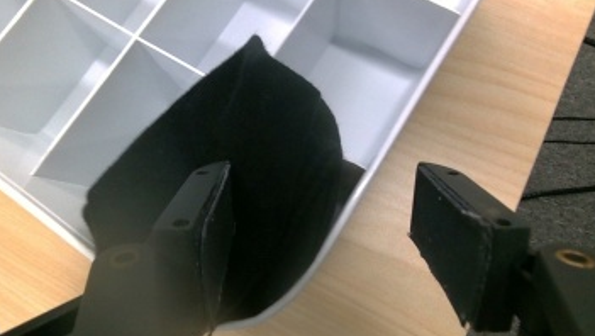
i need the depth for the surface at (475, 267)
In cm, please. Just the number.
7.1
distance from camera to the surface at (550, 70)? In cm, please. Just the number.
20.2
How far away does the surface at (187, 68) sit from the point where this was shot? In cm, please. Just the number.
16.0
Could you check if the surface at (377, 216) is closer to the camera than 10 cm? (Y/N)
N.
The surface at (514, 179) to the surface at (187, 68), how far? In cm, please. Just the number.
17.0
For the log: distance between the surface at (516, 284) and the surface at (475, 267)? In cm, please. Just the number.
0.7
